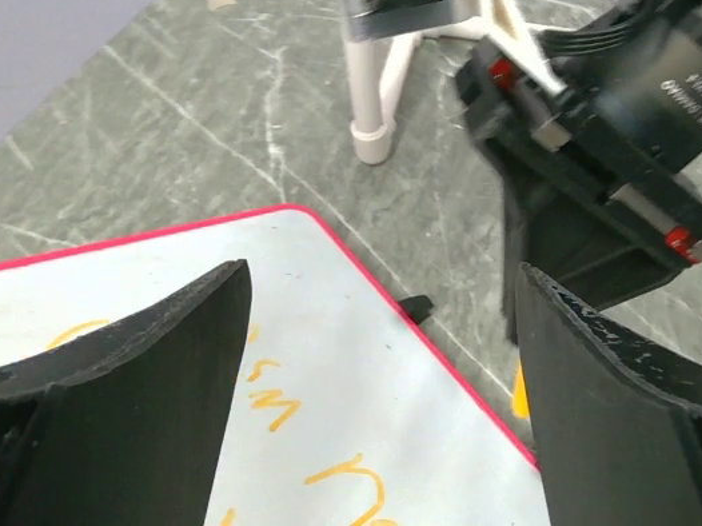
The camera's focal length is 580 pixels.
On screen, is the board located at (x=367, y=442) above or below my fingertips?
below

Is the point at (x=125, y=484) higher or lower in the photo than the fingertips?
lower

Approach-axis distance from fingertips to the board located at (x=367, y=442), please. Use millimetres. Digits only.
32

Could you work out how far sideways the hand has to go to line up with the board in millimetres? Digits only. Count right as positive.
-19

